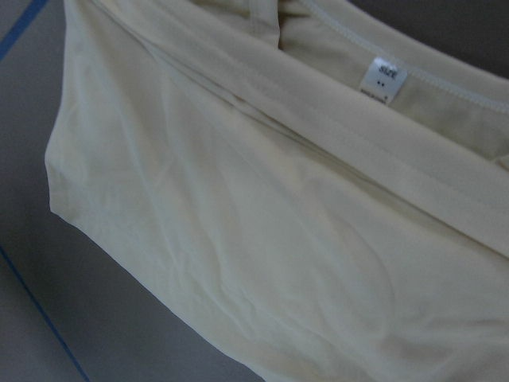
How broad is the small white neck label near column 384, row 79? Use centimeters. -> Around 2.0 centimeters
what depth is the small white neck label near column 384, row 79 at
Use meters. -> Around 0.208 meters
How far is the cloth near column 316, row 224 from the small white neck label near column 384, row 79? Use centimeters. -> Around 9.8 centimeters
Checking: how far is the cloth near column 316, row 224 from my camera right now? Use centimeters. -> Around 24.3 centimeters
